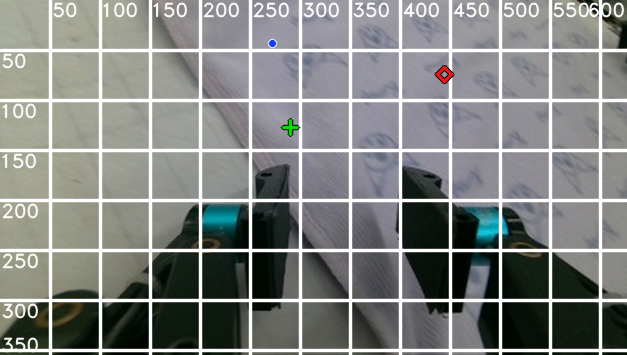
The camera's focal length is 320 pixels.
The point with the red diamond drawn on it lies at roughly 19.1 cm from the camera.
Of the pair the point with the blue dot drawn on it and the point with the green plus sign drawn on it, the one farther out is the point with the blue dot drawn on it.
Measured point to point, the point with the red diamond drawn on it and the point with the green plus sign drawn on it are 12.2 cm apart.
